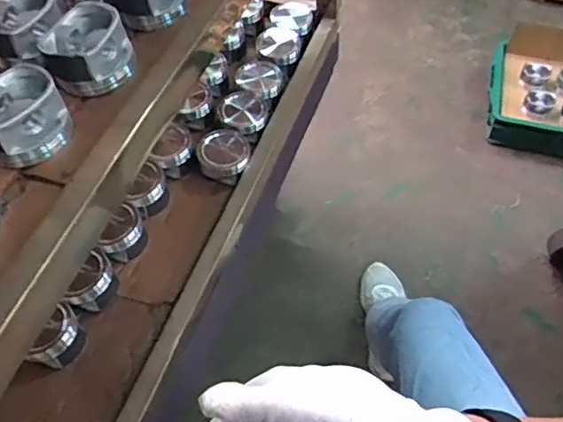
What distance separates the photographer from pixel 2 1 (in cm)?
54.0

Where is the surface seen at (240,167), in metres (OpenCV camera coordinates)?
(-0.060, -0.066, 0.828)

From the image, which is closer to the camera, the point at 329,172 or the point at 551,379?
the point at 551,379

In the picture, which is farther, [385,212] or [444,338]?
[385,212]

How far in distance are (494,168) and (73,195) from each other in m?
1.340

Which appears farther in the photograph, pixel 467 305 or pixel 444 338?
pixel 467 305

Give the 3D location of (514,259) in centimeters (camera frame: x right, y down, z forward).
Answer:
(58.5, 12.1, 134.0)

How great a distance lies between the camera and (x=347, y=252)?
1301 mm

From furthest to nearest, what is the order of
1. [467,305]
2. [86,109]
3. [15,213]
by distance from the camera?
[467,305] > [86,109] > [15,213]

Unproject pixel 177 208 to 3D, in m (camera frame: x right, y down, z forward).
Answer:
(-0.149, -0.003, 0.803)

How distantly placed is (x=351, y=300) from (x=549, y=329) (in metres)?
0.457

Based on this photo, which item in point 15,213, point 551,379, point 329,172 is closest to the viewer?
point 15,213

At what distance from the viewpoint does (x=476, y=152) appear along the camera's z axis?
5.005 ft

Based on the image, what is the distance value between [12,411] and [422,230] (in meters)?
0.996

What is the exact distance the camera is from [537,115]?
1.441 metres

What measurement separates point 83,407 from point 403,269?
87.5 centimetres

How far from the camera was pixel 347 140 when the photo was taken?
4.799 ft

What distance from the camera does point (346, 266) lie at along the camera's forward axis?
4.224ft

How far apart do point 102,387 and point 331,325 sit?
664 mm

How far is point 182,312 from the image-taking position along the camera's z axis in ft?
2.243

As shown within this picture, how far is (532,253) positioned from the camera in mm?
1325

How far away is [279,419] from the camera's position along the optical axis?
10.57 inches

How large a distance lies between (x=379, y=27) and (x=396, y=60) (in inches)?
7.69
